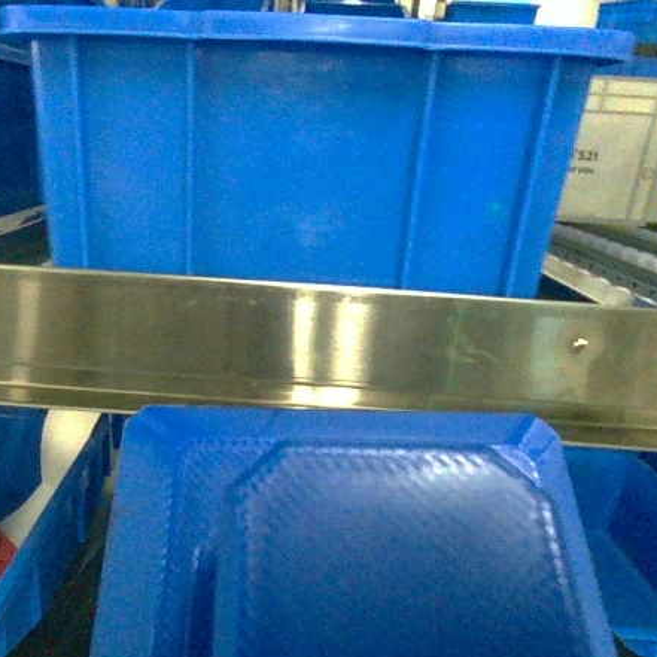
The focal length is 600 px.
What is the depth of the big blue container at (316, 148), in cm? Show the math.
Real span ≈ 30.6 cm
Opposite edges: (38, 133), (566, 163)
Apparent span = √((566 - 38)² + (163 - 133)²) = 529 px
Distance from the camera = focal length × real span / apparent span = 600 × 30.6 / 529 = 34.7 cm
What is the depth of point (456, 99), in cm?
33.3
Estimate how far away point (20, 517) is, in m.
0.96
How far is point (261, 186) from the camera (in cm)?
35.6
